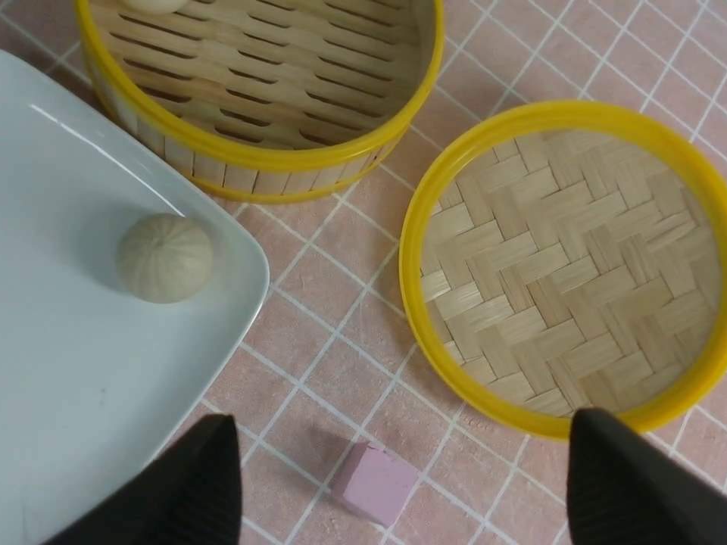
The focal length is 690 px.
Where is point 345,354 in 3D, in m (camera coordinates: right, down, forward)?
(-0.011, 0.053, 0.438)

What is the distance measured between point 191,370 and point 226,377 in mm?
23

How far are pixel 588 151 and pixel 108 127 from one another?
31.2 cm

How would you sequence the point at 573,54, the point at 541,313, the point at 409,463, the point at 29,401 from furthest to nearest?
1. the point at 573,54
2. the point at 541,313
3. the point at 409,463
4. the point at 29,401

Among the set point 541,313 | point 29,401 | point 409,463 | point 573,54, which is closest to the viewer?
point 29,401

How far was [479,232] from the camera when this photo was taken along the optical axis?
474 mm

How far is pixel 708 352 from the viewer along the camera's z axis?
16.96 inches

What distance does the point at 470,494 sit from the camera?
1.420 feet

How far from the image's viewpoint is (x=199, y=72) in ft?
1.446

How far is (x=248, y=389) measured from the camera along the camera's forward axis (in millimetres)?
418

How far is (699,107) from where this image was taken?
22.38 inches

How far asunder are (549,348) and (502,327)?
0.110ft

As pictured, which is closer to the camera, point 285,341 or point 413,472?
point 413,472

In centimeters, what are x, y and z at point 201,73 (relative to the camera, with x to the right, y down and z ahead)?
(-10.2, -12.6, 44.1)

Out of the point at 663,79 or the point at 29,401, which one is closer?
the point at 29,401

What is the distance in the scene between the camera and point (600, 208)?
47.0 cm

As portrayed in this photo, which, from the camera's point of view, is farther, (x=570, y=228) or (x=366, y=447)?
(x=570, y=228)

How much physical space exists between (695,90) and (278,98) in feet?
1.165

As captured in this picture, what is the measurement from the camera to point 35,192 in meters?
0.415

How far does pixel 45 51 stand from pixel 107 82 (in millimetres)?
77

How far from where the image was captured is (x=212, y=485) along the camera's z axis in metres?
0.101

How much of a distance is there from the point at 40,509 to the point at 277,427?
133 mm

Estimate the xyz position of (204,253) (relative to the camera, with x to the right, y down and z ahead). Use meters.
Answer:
(-0.092, -0.011, 0.399)
